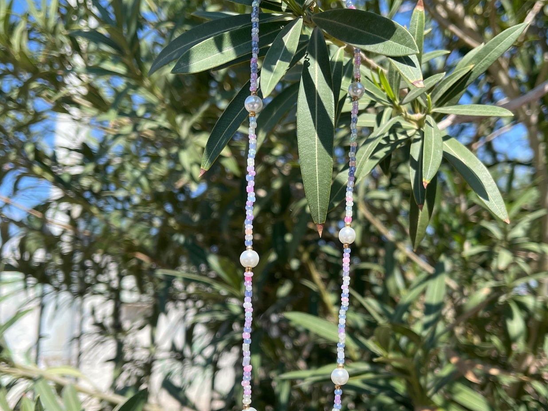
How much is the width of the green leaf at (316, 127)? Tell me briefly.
Close to 1.3 cm.
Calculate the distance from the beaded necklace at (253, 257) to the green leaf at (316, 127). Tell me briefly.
Looks like 6.7 cm.
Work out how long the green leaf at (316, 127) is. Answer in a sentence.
I make the green leaf at (316, 127) about 7.5 cm.
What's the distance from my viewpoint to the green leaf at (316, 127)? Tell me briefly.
Approximately 29.3 cm.
